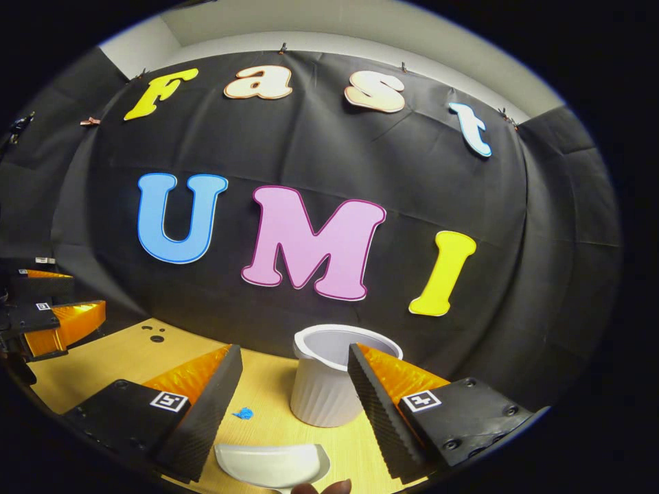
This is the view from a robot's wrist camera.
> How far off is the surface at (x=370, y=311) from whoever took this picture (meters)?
roughly 0.606 m
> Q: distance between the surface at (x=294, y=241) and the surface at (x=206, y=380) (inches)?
roughly 19.1 in
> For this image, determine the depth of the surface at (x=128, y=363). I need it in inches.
roughly 12.4 in
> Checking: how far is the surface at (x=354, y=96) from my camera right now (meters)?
roughly 0.506 m
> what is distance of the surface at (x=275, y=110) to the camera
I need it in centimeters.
roughly 49.8 cm
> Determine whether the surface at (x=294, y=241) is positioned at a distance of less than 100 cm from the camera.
yes
